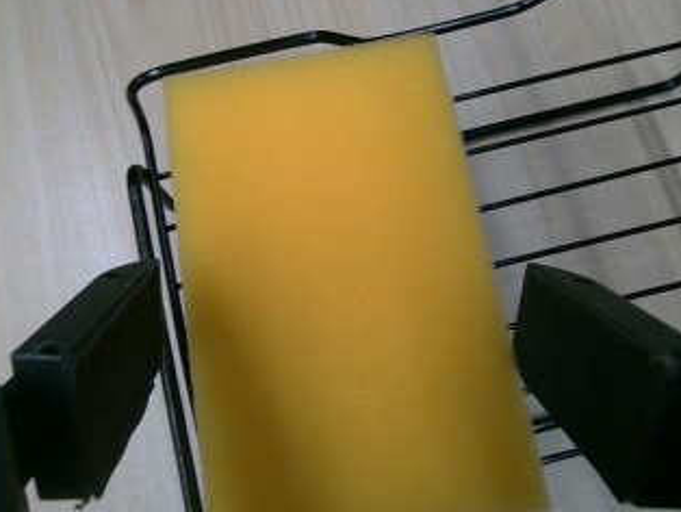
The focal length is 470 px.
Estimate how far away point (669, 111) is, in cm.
17.9
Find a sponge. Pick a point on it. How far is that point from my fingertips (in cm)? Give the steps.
Where the fingertips would meet: at (329, 278), depth ≈ 11.2 cm
Sponge: at (343, 261), depth ≈ 10.3 cm
Forward = object depth - fingertip depth = 10.3 - 11.2 = -0.9 cm
Right of the fingertips ≈ 0.2 cm
Down from the fingertips ≈ -0.4 cm
Total distance = √(forward² + right² + down²) = √((-0.9)² + 0.2² + (-0.4)²) = 1.0 cm
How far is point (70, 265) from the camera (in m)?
0.180
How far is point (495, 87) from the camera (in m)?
0.182
